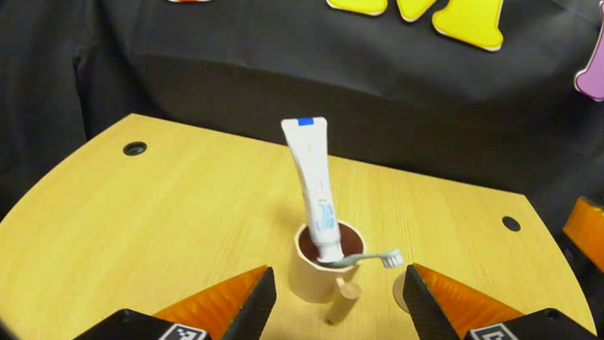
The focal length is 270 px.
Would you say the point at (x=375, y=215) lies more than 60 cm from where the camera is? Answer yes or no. No.
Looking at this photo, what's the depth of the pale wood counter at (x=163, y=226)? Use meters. The depth is 0.373 m.
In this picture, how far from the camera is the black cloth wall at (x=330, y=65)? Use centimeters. It's roughly 49.3 cm from the lens.
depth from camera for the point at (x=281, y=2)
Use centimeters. It's 44.0 cm away.
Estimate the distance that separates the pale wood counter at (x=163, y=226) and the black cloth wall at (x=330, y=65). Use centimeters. They're about 44.5 cm apart.
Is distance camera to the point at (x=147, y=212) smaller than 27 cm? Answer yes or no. No.
